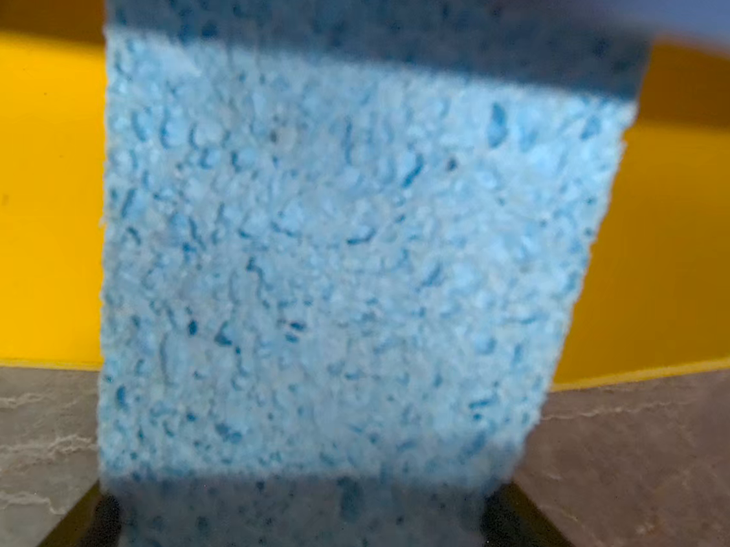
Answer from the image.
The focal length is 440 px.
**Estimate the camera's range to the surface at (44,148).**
Approximately 12.2cm

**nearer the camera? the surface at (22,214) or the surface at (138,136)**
The surface at (138,136)

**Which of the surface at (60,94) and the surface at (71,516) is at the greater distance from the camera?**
The surface at (60,94)

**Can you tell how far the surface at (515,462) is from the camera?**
Approximately 7.4cm

